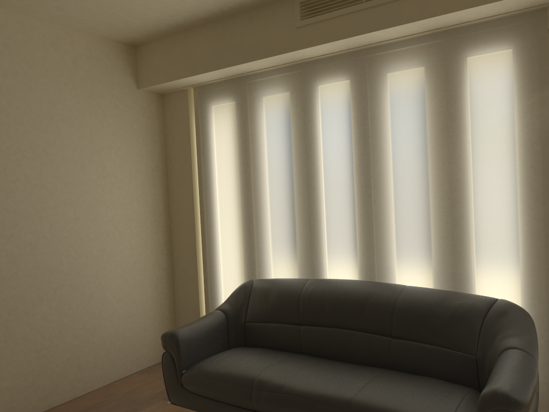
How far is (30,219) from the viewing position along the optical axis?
11.7 feet

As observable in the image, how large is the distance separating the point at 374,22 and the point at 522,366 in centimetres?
222

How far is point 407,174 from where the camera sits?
3.34 meters

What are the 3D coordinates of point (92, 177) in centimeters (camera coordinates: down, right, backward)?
(-24, -154, -402)

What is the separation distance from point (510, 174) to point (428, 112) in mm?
666

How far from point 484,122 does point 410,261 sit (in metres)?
1.05

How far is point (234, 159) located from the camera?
4.21 m

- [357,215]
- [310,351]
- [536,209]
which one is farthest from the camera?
[357,215]

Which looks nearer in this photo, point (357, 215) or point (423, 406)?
point (423, 406)

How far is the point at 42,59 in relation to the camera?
3.69 m

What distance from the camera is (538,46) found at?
2851mm

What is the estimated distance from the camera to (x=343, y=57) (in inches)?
140

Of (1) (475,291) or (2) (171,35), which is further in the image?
(2) (171,35)

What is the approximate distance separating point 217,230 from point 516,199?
2.47m

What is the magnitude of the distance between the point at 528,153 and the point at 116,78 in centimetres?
336

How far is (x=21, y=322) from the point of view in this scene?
350 cm

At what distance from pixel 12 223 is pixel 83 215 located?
588 mm

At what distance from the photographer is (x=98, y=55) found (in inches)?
161

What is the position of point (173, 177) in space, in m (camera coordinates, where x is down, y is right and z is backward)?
(-0.28, -0.99, -4.67)

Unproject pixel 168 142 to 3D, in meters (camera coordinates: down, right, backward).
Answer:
(-0.63, -1.04, -4.68)

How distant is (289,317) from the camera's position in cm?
345

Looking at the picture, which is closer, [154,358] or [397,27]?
[397,27]

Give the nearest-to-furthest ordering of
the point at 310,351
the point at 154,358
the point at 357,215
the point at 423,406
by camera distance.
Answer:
the point at 423,406, the point at 310,351, the point at 357,215, the point at 154,358
